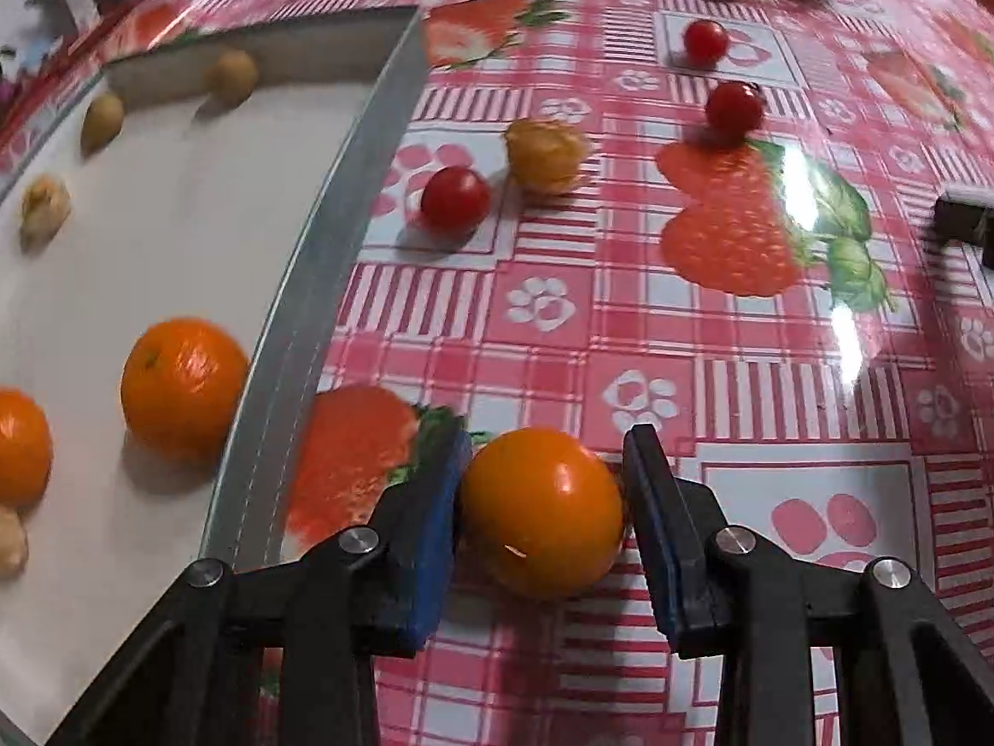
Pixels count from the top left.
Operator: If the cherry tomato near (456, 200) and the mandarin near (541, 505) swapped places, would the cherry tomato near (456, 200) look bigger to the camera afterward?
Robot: Yes.
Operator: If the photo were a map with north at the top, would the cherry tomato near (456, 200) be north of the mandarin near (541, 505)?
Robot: Yes.
